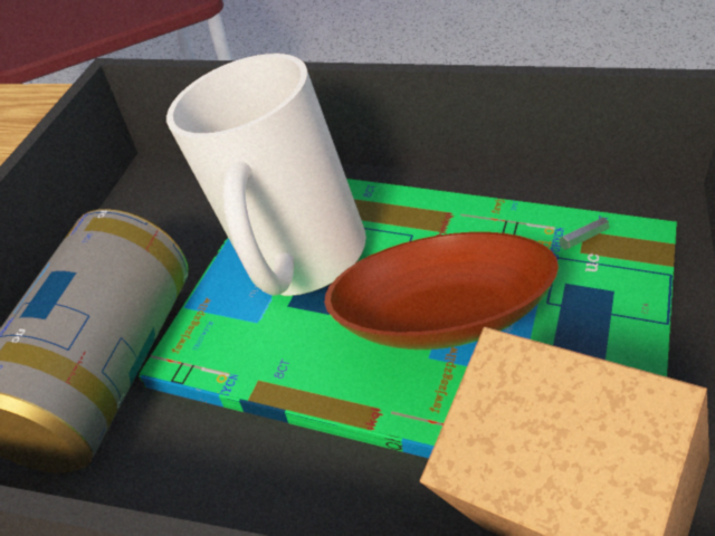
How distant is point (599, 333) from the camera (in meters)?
0.348

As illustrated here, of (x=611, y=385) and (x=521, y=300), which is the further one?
(x=521, y=300)

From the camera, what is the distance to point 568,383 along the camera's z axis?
0.755 ft

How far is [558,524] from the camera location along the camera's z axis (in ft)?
0.692

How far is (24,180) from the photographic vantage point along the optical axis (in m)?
0.407

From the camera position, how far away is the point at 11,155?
0.406m

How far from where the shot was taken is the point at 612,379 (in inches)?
8.86

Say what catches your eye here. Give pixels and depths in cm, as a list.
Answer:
- bowl [441, 289]: 37.4 cm
- can [84, 337]: 32.2 cm
- mug [274, 170]: 32.7 cm
- box [570, 444]: 22.1 cm

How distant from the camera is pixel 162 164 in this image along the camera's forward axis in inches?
19.91

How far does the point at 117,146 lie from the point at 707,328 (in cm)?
38.7

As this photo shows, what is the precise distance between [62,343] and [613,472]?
234 mm

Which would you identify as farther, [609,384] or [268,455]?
[268,455]

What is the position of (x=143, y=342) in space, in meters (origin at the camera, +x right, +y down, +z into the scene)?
(-0.106, 0.037, 0.352)

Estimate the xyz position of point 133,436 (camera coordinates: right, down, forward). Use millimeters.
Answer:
(-111, 83, 351)

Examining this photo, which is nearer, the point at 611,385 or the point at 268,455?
the point at 611,385

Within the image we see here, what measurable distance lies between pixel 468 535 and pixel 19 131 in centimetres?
46.9

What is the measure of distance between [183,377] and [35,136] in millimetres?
177

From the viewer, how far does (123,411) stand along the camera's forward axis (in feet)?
1.186
